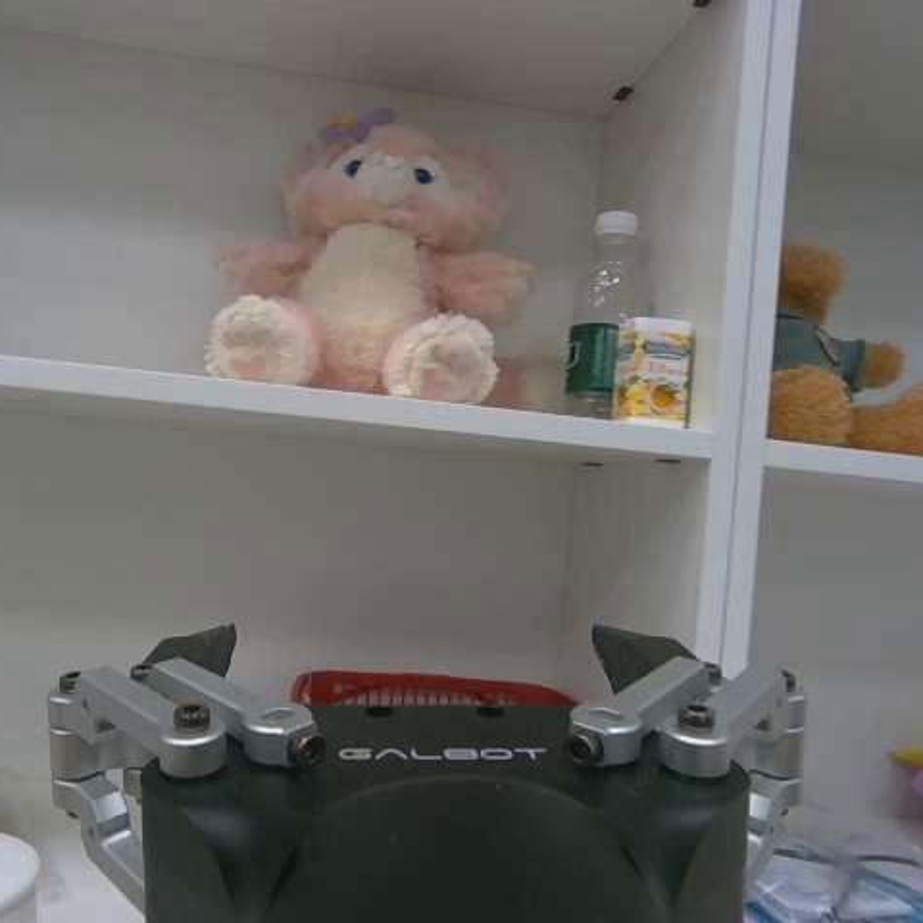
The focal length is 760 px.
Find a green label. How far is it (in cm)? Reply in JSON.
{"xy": [591, 341], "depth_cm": 58.5}
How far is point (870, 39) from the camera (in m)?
0.58
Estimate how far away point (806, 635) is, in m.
0.76
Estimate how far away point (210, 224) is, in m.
0.69
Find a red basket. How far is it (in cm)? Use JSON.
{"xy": [325, 687], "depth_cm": 68.0}
